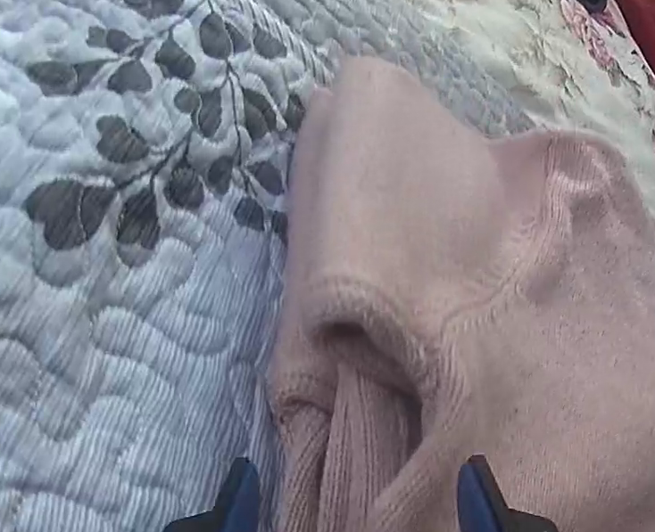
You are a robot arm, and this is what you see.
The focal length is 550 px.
How far does the camera sit from the surface at (13,133)? [millimeters] Just the number. 160
Need depth of the surface at (267,382) from the camera. [millimeters] Just the number. 186
Depth estimate for the surface at (488,53), please. [millimeters] Just the number. 453
Depth-wise, the surface at (143,108) or the surface at (49,193): which comes first? surface at (49,193)
How far away from the viewer does the surface at (431,331) sit? [millimeters] Just the number. 170
